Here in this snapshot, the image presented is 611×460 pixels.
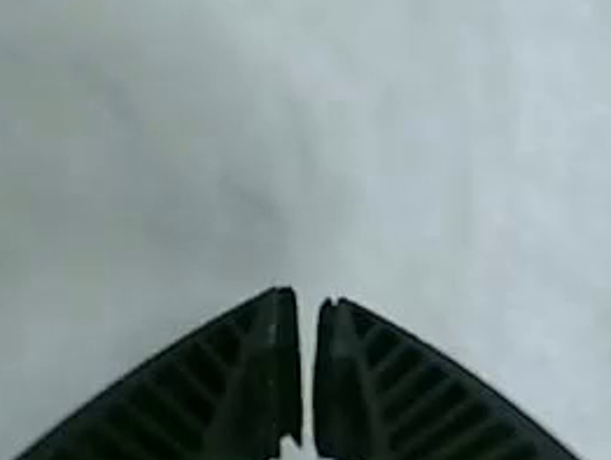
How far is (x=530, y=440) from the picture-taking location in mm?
102

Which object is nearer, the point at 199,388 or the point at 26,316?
the point at 199,388

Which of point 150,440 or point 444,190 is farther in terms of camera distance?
point 444,190

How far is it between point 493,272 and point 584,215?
15mm

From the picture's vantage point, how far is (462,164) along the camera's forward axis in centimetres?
14.6

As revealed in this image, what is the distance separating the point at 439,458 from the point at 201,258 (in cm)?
6.0

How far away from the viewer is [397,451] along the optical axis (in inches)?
4.06

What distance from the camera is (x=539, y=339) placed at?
159mm

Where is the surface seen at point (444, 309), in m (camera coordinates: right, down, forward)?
(0.020, 0.012, 0.156)

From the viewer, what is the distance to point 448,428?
10.5 centimetres

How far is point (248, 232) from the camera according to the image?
0.493ft

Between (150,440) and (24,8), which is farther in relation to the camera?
(24,8)

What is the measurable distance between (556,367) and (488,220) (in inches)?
1.08

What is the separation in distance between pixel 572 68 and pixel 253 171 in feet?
0.151

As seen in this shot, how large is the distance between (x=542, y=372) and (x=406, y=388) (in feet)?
0.189

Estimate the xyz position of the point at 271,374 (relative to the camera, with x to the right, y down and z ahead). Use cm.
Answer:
(-0.4, 1.6, 12.0)

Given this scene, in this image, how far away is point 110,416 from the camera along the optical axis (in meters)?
0.107

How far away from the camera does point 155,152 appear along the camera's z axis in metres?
0.145

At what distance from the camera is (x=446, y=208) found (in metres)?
0.149

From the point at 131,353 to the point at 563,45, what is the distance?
0.076m

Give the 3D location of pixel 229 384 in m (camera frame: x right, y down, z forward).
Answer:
(-0.008, 0.016, 0.114)
